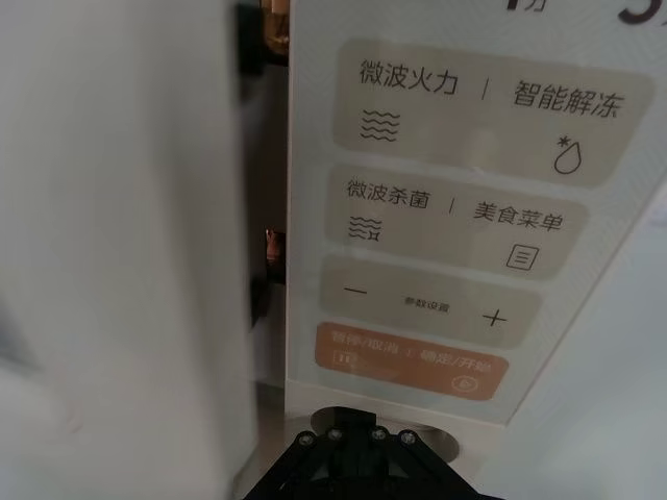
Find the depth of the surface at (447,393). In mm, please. Around 135 mm.
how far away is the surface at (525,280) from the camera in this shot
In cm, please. Approximately 10.3 cm.
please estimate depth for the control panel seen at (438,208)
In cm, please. It's 9.6 cm away.
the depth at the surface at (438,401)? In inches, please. I'd estimate 5.5 in.
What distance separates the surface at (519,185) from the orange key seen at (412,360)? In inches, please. Roughly 2.6 in.
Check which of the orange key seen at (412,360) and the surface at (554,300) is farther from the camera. The orange key seen at (412,360) is further.
